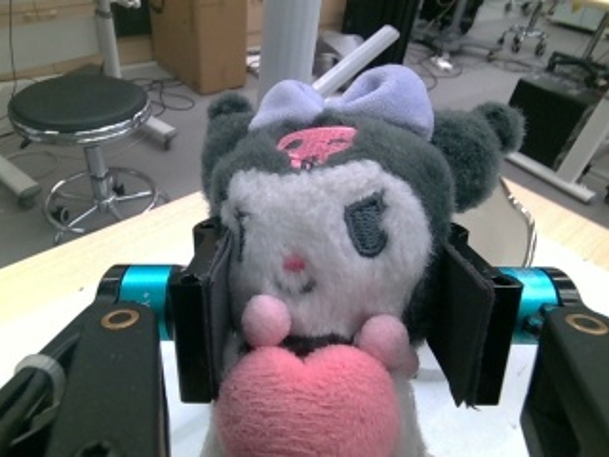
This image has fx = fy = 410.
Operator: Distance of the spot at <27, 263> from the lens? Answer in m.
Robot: 0.345 metres
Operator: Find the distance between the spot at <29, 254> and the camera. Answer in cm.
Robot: 115.1 centimetres
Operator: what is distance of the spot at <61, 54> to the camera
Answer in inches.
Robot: 60.6 inches
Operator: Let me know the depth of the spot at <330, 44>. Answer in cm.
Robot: 217.4 centimetres
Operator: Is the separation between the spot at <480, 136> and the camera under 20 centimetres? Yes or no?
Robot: yes
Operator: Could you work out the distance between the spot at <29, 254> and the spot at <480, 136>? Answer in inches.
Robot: 53.1 inches
